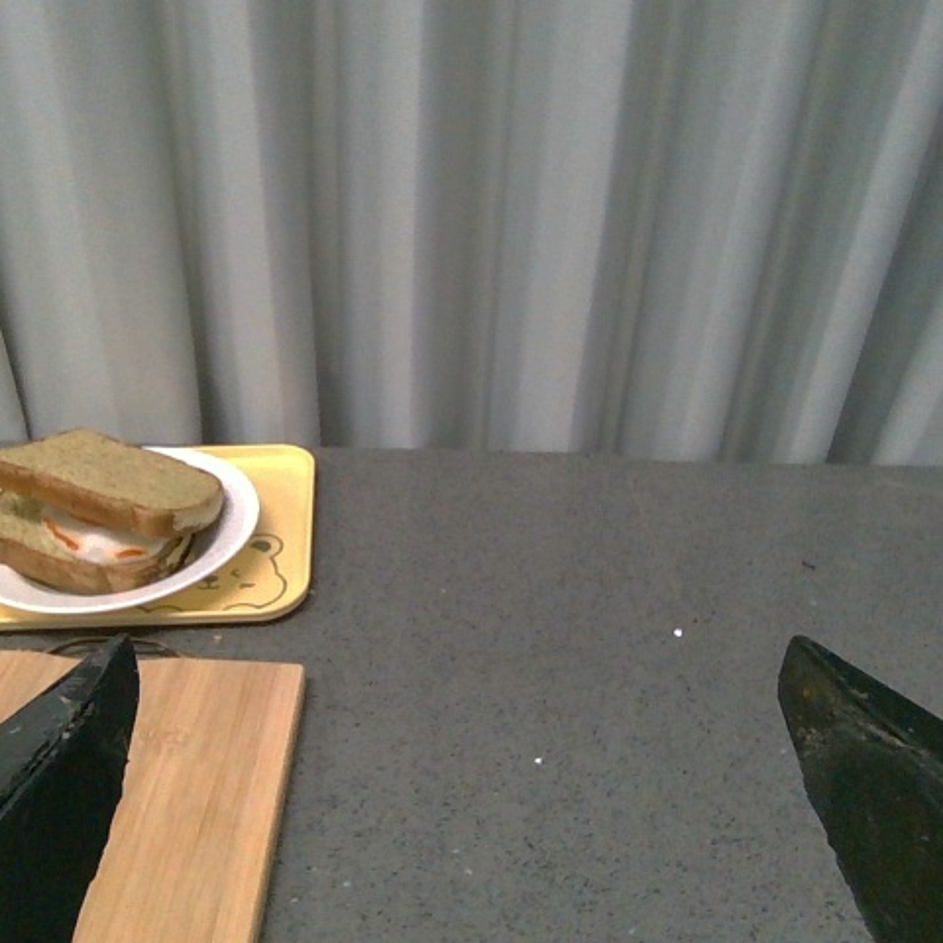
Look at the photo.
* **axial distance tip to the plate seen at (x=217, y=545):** 14.3 in
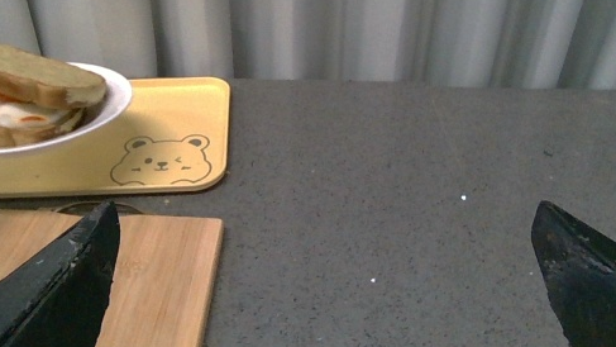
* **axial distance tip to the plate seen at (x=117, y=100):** 13.6 in
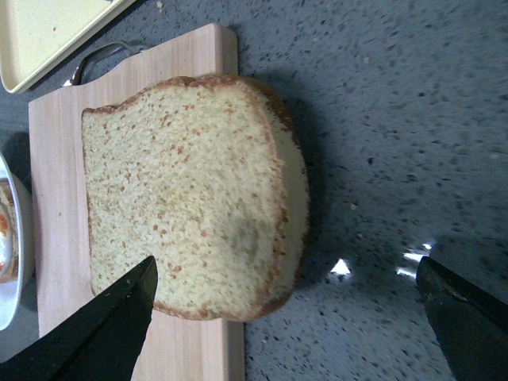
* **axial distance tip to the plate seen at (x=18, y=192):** 6.5 in
